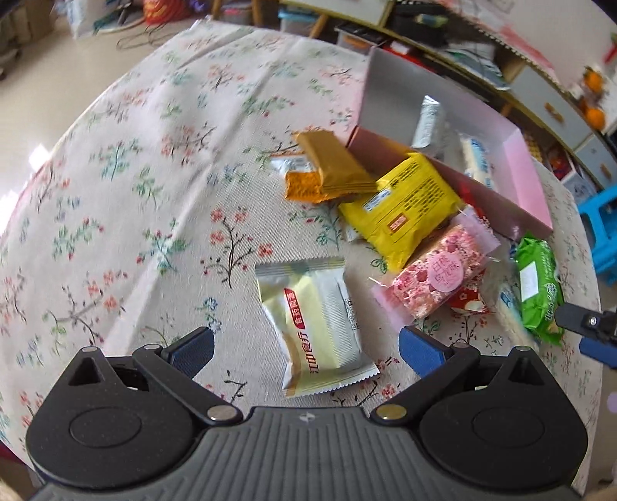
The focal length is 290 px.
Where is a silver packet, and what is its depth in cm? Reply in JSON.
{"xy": [428, 121], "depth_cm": 25.7}
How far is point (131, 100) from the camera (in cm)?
22.9
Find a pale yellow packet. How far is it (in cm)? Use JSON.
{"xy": [319, 323], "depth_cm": 17.0}
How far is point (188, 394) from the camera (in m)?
0.066
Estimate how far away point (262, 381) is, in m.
0.165
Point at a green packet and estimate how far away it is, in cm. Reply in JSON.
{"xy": [538, 285], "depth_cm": 19.1}
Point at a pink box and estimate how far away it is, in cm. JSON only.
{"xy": [528, 169], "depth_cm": 28.0}
